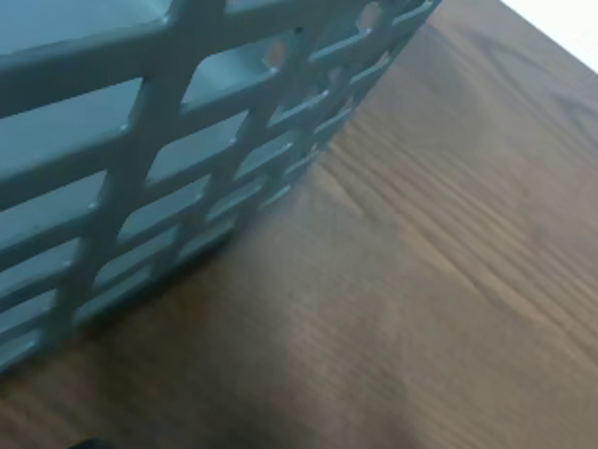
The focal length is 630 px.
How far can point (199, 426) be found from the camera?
220 mm

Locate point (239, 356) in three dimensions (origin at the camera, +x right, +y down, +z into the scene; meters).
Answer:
(-0.021, 0.049, 0.241)

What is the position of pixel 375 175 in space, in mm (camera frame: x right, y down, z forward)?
(41, -26, 333)

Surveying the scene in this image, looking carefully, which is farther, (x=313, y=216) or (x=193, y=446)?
(x=313, y=216)

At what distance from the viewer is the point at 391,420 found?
0.25 metres

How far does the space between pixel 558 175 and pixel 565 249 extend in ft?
0.22

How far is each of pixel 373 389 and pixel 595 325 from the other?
15.7 centimetres

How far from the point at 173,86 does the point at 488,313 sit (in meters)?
0.24

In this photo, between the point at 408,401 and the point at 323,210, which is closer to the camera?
the point at 408,401

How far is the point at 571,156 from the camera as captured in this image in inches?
16.95

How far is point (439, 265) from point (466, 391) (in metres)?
0.07

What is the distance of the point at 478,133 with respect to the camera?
39.8cm

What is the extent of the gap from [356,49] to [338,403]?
141mm

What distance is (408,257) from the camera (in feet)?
1.01

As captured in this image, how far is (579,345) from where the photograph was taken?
1.037 ft

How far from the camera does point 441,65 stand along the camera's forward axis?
43.0 centimetres

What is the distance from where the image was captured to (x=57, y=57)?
8.3 centimetres

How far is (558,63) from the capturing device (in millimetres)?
512

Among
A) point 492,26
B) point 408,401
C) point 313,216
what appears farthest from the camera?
point 492,26

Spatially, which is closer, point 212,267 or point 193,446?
point 193,446

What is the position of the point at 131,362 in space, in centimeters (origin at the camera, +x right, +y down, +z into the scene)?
(-5.6, 4.7, 22.5)

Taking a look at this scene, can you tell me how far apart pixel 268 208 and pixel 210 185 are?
120mm

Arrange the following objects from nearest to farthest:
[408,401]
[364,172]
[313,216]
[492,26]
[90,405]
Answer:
[90,405]
[408,401]
[313,216]
[364,172]
[492,26]
